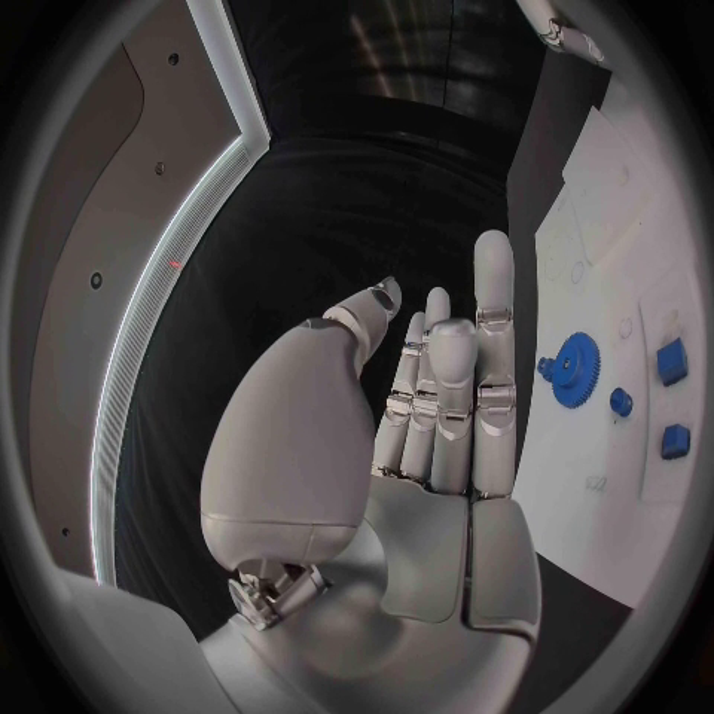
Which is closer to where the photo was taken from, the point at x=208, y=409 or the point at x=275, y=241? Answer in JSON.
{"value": "point at x=208, y=409"}

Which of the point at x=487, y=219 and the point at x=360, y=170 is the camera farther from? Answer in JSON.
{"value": "point at x=360, y=170"}

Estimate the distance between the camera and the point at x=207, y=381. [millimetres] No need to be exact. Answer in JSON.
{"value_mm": 708}

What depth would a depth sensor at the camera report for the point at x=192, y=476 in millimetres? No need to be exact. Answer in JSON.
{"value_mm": 616}

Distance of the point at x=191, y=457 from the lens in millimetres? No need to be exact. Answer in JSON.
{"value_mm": 638}

